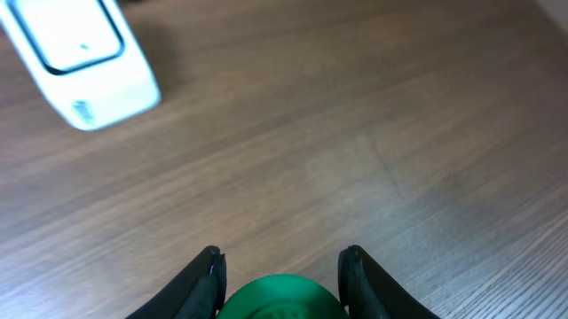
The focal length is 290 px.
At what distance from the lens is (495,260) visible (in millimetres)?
337

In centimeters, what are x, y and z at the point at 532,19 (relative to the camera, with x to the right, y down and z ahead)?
(44.7, -25.3, 51.3)

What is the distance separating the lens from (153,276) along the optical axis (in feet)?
0.884

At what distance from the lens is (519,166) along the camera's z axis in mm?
393

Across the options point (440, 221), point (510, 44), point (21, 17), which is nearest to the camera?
point (21, 17)

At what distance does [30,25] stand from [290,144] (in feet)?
0.875

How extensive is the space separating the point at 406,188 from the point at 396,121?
3.57 inches

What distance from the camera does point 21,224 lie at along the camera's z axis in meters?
0.266

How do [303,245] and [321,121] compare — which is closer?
[303,245]

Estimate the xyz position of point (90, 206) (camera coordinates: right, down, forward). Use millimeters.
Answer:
(-191, 45, 282)

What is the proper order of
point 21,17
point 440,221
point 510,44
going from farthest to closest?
1. point 510,44
2. point 440,221
3. point 21,17

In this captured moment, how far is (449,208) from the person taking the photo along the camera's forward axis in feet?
1.148

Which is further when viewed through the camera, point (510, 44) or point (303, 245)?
point (510, 44)

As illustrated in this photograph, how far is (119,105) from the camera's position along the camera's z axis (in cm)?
29.4

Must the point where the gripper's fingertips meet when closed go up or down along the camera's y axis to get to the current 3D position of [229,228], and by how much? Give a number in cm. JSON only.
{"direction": "down", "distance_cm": 3.6}

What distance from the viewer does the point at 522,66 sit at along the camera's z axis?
46.4 cm

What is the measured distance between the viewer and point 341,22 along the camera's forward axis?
42.6 cm

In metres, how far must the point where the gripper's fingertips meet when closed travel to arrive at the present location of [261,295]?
0.012

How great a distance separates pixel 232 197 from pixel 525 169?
0.398m

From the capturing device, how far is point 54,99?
25.7 cm

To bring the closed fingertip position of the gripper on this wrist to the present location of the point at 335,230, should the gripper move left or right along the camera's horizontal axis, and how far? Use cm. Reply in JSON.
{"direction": "right", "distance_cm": 5.7}

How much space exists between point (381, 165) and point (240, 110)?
18.4cm

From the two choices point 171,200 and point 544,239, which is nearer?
point 171,200

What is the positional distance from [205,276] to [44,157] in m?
0.311

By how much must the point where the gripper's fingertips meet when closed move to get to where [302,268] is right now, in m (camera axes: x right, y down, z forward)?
(0.019, 0.077, 0.200)

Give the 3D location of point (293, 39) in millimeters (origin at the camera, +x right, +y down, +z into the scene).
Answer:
(12, -168, 399)

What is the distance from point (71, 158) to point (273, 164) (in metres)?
0.211
